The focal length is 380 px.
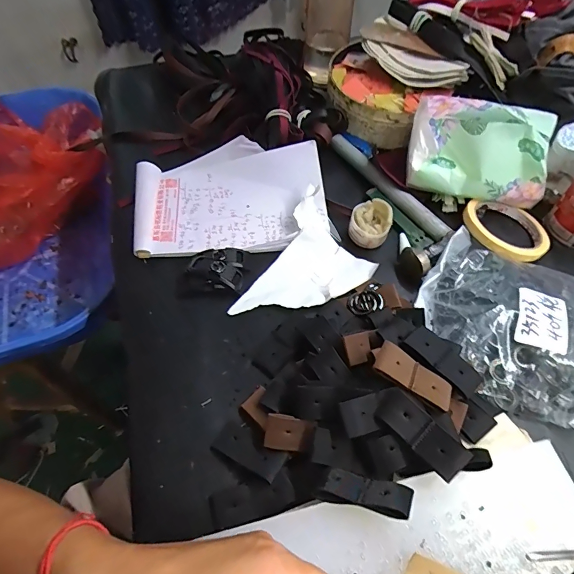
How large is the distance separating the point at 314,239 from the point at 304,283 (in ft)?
0.182

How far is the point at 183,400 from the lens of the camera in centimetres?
33.2

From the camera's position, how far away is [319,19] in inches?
21.17

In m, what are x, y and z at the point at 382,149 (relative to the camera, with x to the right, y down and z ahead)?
(0.128, -0.183, 0.503)

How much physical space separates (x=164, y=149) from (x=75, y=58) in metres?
1.048

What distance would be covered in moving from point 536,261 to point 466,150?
0.141 metres

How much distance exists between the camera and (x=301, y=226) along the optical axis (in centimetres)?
41.1

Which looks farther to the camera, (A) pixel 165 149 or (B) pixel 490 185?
(A) pixel 165 149

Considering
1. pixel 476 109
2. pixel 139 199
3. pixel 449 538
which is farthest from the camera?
pixel 139 199

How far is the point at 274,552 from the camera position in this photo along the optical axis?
18.9cm

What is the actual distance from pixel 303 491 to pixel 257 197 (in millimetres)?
315

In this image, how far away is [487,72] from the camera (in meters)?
0.465

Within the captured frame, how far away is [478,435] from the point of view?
293 mm

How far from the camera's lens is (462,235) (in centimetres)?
38.8

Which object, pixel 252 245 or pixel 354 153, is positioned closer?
pixel 252 245

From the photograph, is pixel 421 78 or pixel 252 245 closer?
pixel 252 245

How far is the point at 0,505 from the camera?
23.7 centimetres

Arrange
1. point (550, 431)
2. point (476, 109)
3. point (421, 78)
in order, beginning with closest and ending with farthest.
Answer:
point (550, 431) < point (476, 109) < point (421, 78)

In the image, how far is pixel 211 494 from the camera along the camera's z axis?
0.294 meters

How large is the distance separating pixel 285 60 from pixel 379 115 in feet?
0.640

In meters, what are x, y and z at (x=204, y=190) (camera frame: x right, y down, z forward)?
(-0.101, -0.118, 0.461)

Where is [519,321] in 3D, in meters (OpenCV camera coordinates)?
(0.202, 0.030, 0.328)

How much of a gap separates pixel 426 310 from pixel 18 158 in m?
0.806
